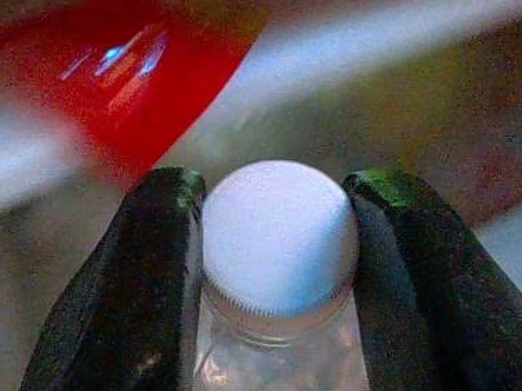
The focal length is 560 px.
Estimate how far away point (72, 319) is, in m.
0.06
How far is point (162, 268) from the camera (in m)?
0.07
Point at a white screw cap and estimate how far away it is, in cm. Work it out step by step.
Pixel: (281, 239)
Edge pixels: (276, 160), (281, 320)
Size in the image = √((281 − 276)² + (320 − 160)²) = 160 px
Physical size ≈ 2.6 cm
Distance = focal length × physical size ÷ size in the image = 560 × 2.6 ÷ 160 = 9.1 cm
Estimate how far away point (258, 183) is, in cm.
9.3
